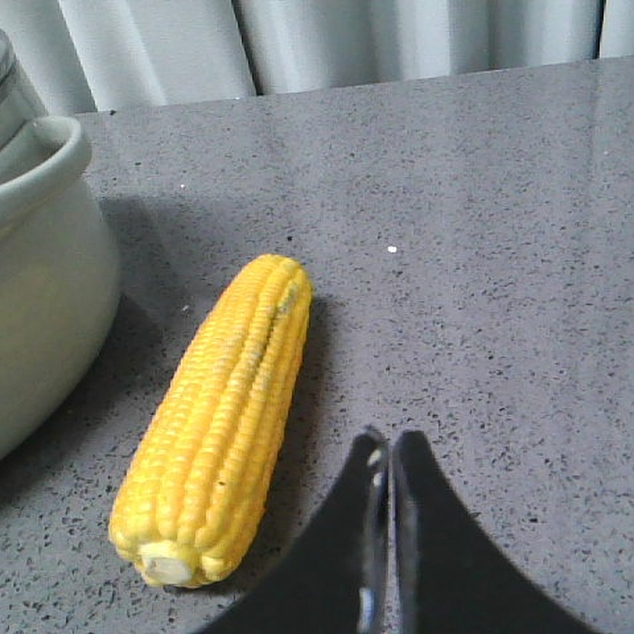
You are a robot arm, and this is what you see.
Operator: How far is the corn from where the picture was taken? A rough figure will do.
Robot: 204 millimeters, roughly.
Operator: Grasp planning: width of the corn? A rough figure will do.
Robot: Looks like 46 millimeters.
